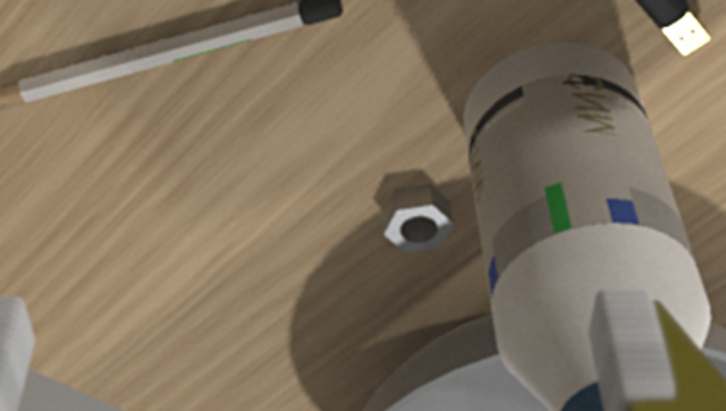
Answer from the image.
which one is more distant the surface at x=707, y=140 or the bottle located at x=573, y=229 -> The surface at x=707, y=140
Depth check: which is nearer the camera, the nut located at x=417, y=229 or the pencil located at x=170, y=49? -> The pencil
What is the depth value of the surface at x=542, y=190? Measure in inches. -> 11.4 inches
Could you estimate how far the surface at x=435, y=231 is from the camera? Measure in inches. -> 14.5 inches
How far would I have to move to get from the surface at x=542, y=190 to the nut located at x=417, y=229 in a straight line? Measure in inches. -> 3.5 inches
